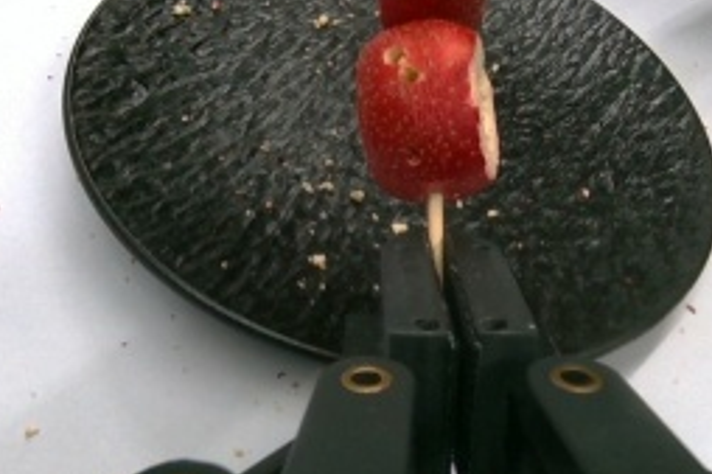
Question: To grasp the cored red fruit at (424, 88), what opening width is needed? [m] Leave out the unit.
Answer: 0.020

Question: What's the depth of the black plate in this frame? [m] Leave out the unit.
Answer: 0.190

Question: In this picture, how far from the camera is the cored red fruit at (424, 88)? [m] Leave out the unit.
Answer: 0.086

